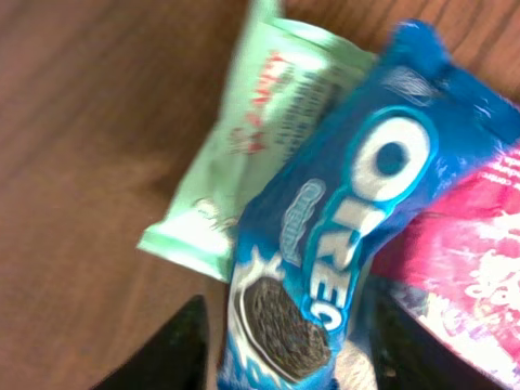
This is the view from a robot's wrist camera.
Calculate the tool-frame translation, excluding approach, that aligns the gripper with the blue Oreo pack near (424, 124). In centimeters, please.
4.3 cm right and 4.6 cm up
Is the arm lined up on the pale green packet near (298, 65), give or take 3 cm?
No
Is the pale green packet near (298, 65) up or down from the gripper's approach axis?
Up
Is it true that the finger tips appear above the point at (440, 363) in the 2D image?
Yes
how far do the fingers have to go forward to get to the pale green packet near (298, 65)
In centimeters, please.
8.0 cm
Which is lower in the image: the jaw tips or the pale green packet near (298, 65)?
The jaw tips
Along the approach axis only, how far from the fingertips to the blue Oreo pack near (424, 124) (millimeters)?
33 mm
